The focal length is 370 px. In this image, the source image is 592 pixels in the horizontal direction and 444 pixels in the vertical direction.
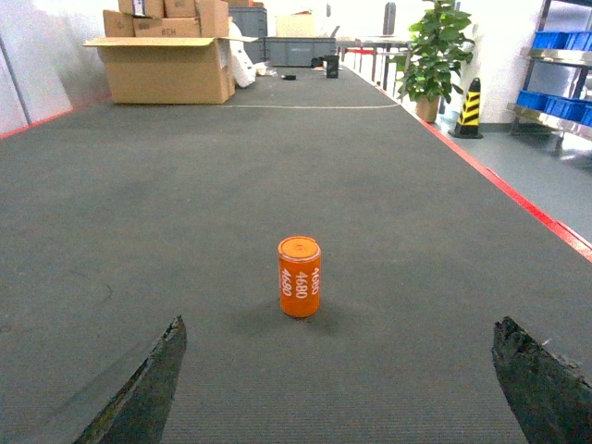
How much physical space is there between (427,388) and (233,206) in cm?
44.0

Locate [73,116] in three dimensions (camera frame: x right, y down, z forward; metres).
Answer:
(-0.808, -0.407, 1.298)

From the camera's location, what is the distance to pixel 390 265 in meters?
0.489

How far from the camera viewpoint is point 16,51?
115.9 centimetres

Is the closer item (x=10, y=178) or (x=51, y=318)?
(x=51, y=318)

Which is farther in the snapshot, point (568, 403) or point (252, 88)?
point (252, 88)

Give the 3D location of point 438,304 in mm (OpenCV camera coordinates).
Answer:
(157, 85, 421)

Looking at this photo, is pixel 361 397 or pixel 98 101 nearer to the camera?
pixel 361 397

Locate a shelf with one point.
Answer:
[552,120]

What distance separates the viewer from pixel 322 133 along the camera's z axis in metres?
1.086

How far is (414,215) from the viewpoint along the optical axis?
0.621m

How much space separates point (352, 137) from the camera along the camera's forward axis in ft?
3.462

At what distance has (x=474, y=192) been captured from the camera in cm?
71.2

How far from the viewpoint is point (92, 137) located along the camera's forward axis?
3.483ft

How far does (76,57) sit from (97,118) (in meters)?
0.402

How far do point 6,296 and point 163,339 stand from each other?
47.4 cm

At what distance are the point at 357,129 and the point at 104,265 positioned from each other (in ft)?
2.786

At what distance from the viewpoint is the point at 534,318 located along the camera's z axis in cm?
40.2
